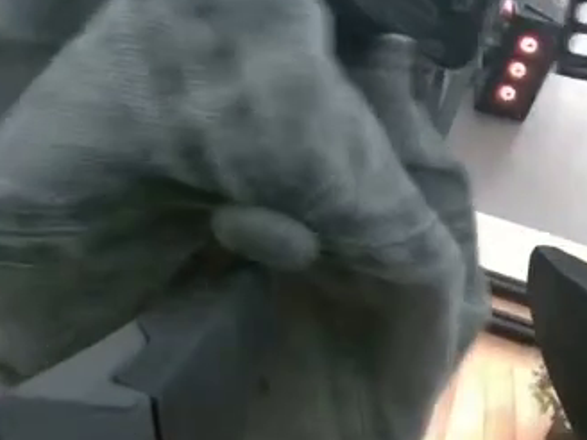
Answer this for the image: the spot at pixel x=561, y=222 closer to the camera than the spot at pixel x=287, y=167? True or false? -> False.
Nearer to camera: the spot at pixel x=578, y=208, or the spot at pixel x=31, y=167? -> That would be the spot at pixel x=31, y=167.
What distance separates the spot at pixel x=42, y=337 from the camera, in cm? -> About 11.7 cm from the camera.
Could you estimate how far the spot at pixel x=564, y=321 is from the camera, in cm? -> Estimated at 9.0 cm.
Work out how far the spot at pixel x=111, y=90 is from the camera's viewpoint. (in cm) -> About 10.2 cm from the camera.
